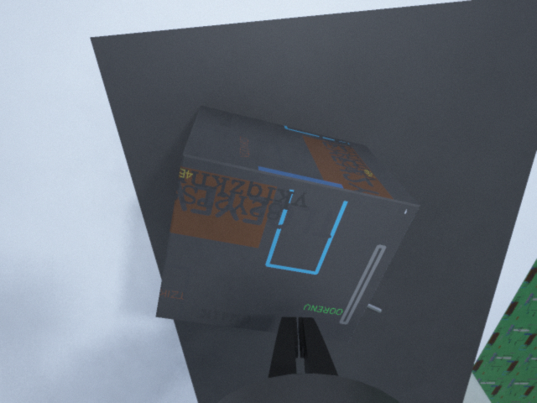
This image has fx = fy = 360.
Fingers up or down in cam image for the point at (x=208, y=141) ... Up.
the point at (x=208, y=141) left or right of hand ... Left.
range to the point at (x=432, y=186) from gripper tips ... 0.156 metres.
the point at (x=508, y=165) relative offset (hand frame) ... 0.154 metres to the right / 0.044 metres up / 0.118 metres forward.
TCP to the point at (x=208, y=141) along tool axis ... 0.030 metres.
